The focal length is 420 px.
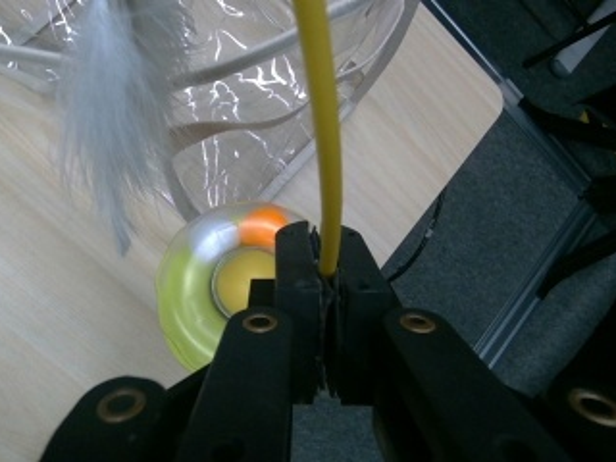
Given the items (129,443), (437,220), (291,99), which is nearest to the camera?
(129,443)

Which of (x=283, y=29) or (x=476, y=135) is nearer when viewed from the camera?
(x=283, y=29)

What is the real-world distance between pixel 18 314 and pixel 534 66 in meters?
1.439

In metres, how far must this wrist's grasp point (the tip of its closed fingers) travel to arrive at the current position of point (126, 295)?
0.277

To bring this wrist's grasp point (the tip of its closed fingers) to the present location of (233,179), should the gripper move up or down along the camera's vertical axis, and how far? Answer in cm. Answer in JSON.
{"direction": "up", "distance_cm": 5.2}

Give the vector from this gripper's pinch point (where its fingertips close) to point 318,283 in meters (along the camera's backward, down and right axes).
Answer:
(0.030, 0.004, 0.001)

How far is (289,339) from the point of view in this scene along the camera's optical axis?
69mm

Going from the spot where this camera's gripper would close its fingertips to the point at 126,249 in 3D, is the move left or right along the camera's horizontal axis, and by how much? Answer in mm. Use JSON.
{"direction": "left", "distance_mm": 154}

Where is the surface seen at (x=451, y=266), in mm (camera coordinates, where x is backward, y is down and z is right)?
(-1164, 97, 386)

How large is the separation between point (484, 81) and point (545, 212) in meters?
0.948

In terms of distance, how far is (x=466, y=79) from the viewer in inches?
18.09

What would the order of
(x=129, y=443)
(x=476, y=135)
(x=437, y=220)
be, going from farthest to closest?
1. (x=437, y=220)
2. (x=476, y=135)
3. (x=129, y=443)

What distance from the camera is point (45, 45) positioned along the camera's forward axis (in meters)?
0.332

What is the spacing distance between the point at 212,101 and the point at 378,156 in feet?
0.551

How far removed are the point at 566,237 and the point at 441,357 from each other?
1422mm

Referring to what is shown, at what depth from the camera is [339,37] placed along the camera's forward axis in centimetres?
39.8

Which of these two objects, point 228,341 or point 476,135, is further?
point 476,135

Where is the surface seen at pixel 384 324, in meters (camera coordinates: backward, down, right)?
(-0.073, 0.016, 0.013)

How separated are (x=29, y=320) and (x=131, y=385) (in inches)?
12.84

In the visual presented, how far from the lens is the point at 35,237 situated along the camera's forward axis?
1.055 ft

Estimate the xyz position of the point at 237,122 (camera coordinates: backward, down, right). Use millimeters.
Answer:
(-379, -100, -65)

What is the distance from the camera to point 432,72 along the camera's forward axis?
1.467 ft

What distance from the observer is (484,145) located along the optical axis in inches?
47.99

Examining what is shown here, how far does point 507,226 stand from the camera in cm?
122.2

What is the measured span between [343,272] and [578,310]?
1.438 m

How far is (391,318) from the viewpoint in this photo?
7.4 centimetres

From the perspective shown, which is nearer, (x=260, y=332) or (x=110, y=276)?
(x=260, y=332)
